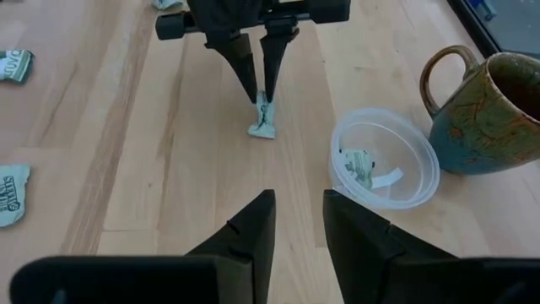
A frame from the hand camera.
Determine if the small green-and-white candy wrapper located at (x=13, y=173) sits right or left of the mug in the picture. left
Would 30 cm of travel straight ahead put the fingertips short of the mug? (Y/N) N
